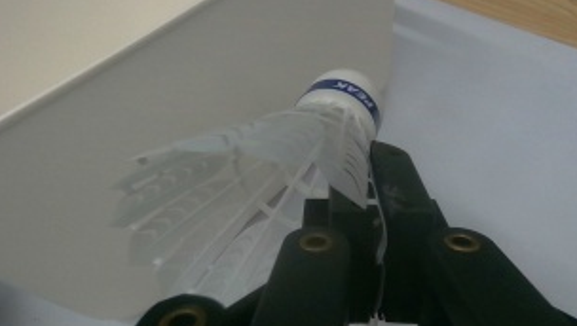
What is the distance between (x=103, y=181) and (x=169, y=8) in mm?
221

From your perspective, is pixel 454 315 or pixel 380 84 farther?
pixel 380 84

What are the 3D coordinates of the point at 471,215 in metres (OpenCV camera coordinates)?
(0.106, 0.030, 0.231)

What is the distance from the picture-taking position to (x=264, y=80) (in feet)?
0.597

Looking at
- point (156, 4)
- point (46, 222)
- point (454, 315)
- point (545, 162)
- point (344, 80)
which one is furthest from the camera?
point (156, 4)

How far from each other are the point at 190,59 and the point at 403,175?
90 millimetres

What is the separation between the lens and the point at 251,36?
0.161 metres

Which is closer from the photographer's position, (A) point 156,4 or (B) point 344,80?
(B) point 344,80

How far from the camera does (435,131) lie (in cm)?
26.8

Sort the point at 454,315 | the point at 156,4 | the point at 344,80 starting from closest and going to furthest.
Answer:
the point at 454,315, the point at 344,80, the point at 156,4

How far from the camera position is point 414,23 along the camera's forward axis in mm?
337

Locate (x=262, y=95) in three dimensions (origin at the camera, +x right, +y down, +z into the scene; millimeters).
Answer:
(-11, -30, 187)

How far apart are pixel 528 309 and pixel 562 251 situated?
19.6 centimetres

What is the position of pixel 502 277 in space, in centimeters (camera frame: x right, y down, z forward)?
(3.2, 1.7, 6.0)

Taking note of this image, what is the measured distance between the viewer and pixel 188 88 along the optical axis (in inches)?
6.05

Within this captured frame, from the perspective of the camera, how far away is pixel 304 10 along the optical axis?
17.4 cm

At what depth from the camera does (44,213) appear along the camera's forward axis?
0.473 feet

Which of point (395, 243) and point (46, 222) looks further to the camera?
point (46, 222)

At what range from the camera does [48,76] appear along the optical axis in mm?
294

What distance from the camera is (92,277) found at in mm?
182

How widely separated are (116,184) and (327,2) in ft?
0.380

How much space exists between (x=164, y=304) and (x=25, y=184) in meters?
0.093

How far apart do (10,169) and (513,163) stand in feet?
0.819
